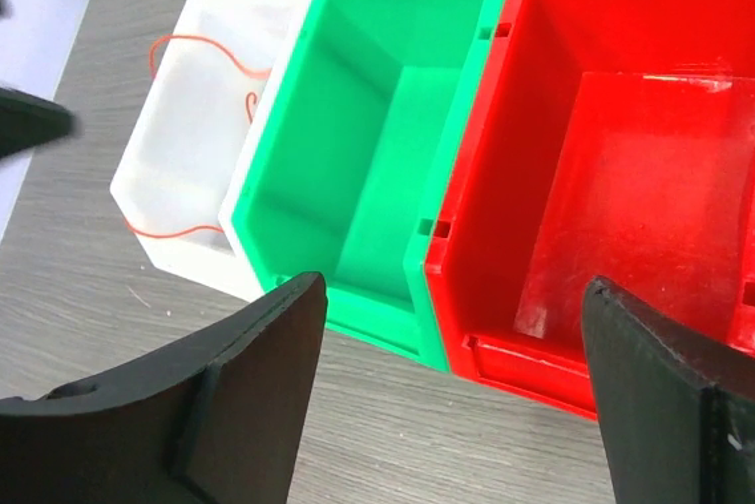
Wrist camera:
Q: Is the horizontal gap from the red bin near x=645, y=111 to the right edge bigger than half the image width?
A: no
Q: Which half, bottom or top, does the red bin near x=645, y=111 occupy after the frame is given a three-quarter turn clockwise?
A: top
